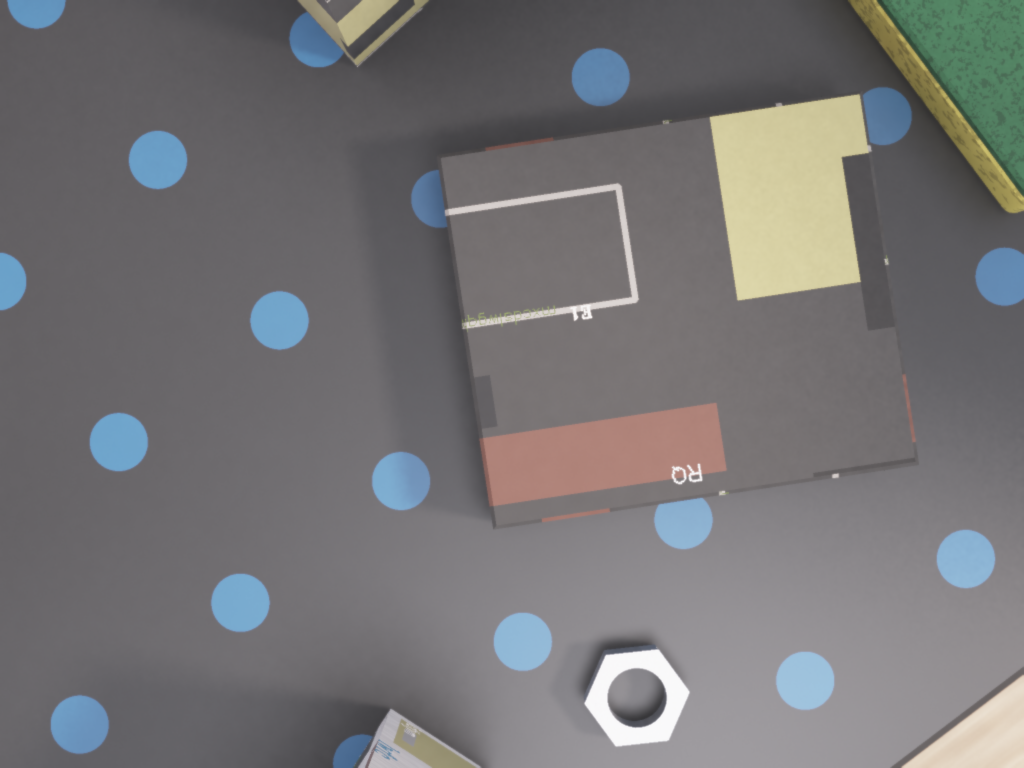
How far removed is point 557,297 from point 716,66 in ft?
0.222

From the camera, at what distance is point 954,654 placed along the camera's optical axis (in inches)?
18.20

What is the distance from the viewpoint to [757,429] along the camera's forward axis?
436 millimetres

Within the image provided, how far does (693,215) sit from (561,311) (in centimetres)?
3.3

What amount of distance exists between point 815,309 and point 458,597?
10.0 centimetres

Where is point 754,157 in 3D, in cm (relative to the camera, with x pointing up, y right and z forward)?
(4.6, 5.0, 43.6)

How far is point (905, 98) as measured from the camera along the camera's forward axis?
0.463 m

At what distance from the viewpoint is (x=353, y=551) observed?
0.462 meters

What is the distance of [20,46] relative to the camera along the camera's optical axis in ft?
1.518

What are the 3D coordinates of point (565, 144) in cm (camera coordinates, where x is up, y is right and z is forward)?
(4.9, 1.1, 43.6)

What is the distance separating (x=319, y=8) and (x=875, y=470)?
14.6cm

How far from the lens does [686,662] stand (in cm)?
46.2

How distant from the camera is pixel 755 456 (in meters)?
0.436

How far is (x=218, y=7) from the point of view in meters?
0.463
